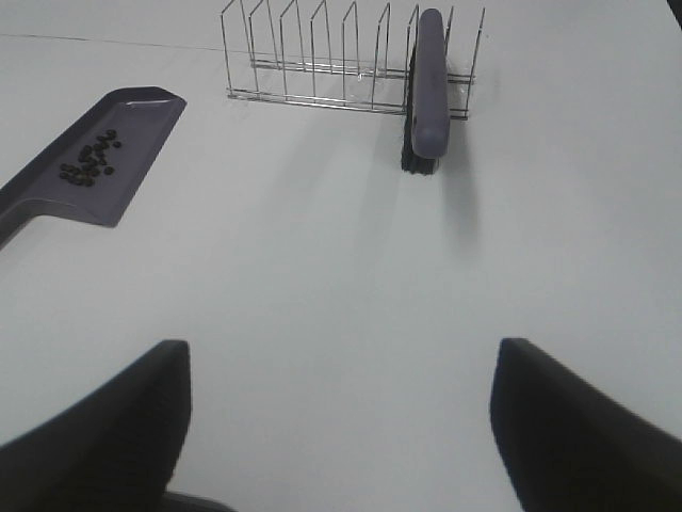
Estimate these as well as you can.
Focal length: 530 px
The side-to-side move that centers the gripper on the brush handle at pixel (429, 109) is 7 centimeters to the right.
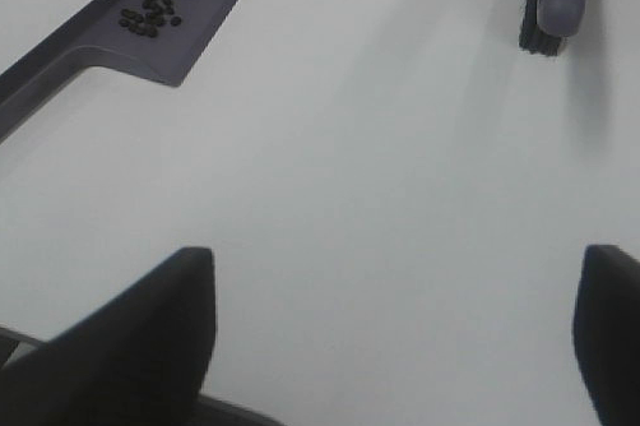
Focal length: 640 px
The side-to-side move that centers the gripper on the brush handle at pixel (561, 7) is 10 centimeters to the right.
